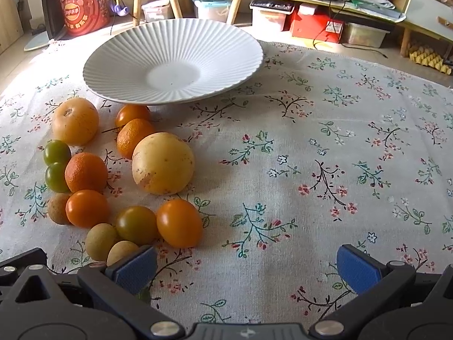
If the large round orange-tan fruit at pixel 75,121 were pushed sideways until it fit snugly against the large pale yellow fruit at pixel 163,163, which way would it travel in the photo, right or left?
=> right
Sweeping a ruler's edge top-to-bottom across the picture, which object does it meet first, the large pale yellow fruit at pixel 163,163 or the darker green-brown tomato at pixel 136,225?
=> the large pale yellow fruit
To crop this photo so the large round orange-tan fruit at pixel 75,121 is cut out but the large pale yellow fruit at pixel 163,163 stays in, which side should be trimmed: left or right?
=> left
